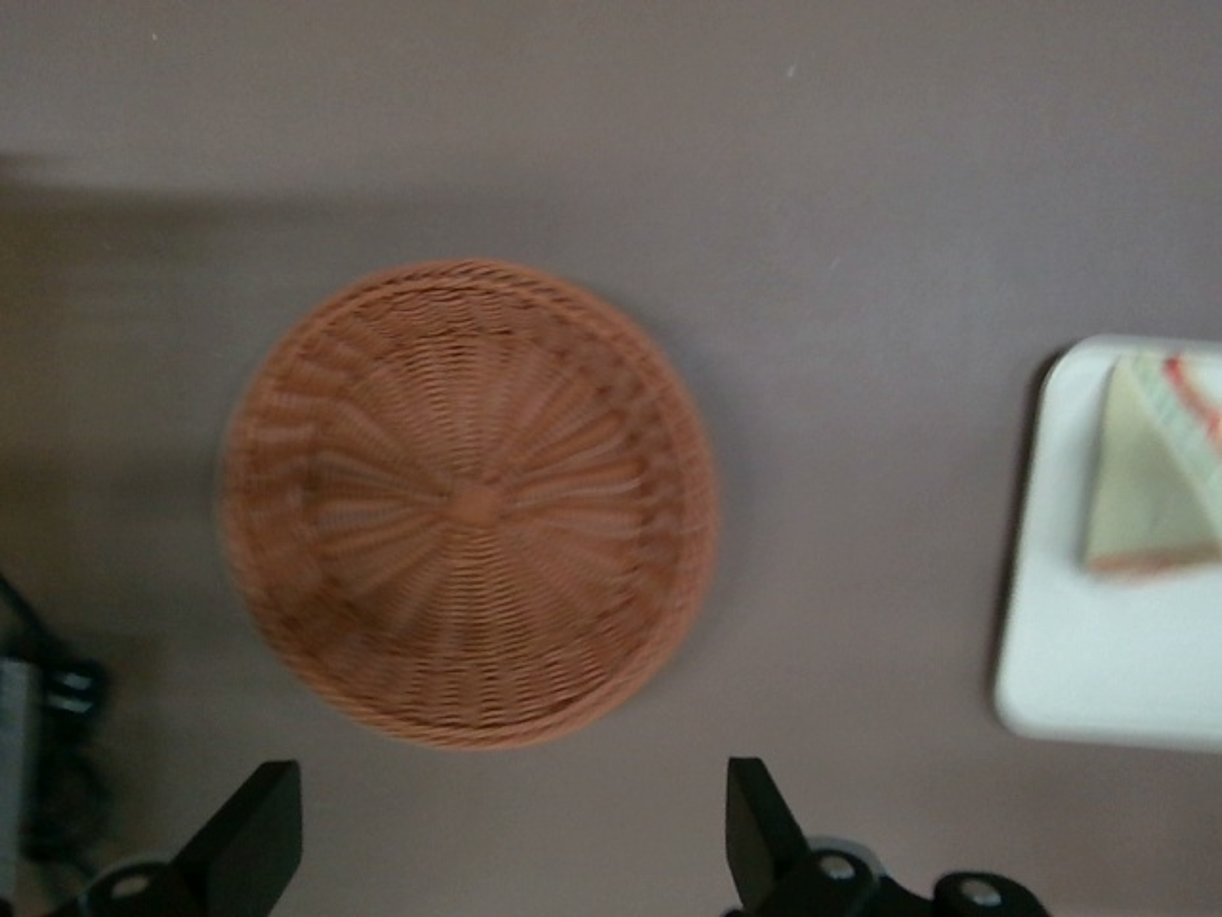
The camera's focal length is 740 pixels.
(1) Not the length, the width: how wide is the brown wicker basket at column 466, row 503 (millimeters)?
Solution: Best guess: 289 millimetres.
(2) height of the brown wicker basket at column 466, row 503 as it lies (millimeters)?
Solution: I'd say 59 millimetres.
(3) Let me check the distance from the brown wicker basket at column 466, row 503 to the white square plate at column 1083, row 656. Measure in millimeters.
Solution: Straight line: 433 millimetres.
